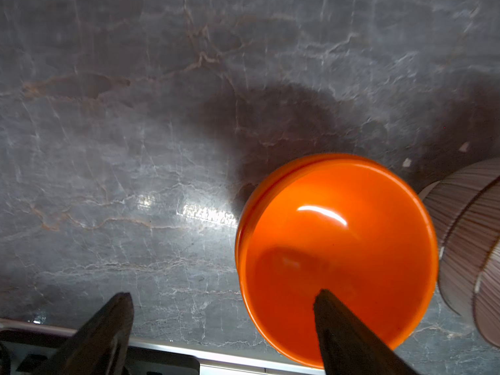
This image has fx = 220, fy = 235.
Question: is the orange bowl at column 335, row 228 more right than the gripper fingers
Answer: yes

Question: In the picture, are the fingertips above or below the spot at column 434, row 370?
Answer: above

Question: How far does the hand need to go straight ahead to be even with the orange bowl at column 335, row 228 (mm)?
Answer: about 66 mm

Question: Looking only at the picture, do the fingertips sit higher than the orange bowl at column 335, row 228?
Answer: no

